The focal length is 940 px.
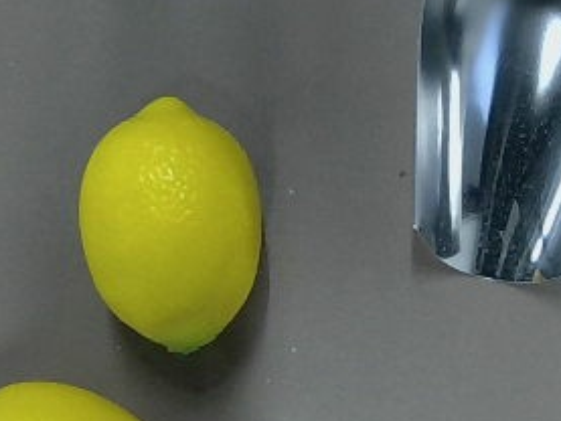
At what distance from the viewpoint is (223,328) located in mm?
383

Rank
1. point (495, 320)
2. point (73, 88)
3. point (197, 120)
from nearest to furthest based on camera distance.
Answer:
point (197, 120), point (495, 320), point (73, 88)

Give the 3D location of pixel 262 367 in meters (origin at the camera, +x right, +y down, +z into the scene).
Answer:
(-0.007, 0.064, 0.380)

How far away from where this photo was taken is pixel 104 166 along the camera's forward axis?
336 millimetres

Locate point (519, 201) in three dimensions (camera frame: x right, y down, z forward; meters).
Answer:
(0.091, -0.004, 0.351)

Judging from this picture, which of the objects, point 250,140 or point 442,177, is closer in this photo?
point 442,177

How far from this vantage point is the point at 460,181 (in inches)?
14.01

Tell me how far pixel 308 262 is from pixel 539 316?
0.096m

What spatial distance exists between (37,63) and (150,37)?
1.88 inches

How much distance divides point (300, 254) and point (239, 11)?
4.04 inches

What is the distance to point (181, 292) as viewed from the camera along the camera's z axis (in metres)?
0.327

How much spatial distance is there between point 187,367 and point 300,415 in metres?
0.050

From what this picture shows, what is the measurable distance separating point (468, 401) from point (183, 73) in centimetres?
17.7

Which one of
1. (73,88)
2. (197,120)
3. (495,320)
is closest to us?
(197,120)

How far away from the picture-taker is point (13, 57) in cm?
40.0

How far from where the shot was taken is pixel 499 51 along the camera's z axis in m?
0.345

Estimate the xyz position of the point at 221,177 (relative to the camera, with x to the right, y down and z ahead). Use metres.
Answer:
(-0.020, -0.012, 0.335)

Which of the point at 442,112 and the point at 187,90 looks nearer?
the point at 442,112

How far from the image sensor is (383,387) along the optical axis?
1.227 feet

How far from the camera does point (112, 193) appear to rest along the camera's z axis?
13.03 inches

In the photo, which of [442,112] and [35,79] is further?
[35,79]

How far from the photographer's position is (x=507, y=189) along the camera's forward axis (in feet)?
1.152

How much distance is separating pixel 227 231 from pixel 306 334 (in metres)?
0.069
